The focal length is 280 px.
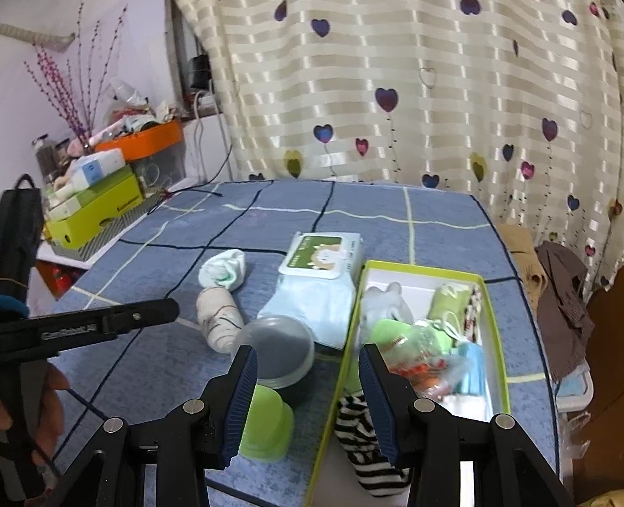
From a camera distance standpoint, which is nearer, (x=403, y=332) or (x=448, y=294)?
(x=403, y=332)

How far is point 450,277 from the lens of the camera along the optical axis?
32.3 centimetres

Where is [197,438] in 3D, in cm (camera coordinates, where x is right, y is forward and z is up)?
(-3.2, 6.0, -5.0)

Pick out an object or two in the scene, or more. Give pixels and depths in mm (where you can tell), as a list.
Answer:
- striped sock (365, 444): 163 mm
- wipes pack (320, 261): 290 mm
- green-rimmed box (354, 315): 273 mm
- clear round lid (277, 348)

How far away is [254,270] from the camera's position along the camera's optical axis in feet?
1.302

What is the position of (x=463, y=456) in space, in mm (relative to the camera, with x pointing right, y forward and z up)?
(45, 57, -58)

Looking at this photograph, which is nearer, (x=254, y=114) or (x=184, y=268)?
(x=184, y=268)

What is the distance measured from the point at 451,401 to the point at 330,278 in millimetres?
156

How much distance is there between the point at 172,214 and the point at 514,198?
890 mm

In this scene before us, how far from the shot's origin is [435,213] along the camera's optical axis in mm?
512

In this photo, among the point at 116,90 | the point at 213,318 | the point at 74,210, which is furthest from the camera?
the point at 116,90

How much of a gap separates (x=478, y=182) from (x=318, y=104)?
1.466 feet

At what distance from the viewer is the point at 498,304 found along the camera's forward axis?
303 millimetres

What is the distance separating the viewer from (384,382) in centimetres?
8.5

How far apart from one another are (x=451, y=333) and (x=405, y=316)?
47 mm

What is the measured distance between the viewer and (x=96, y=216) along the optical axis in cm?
56.4

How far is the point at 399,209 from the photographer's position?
0.530 metres

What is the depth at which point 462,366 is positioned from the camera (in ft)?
0.611
